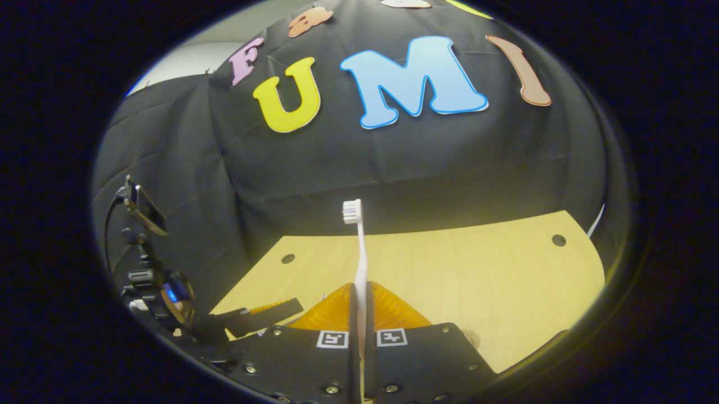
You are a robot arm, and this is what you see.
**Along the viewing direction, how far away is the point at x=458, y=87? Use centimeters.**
Roughly 31.4 cm

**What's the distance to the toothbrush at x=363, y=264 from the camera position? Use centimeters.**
Roughly 15.5 cm

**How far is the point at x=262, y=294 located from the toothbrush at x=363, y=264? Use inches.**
Roughly 17.4 in

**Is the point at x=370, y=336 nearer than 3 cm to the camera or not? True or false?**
False

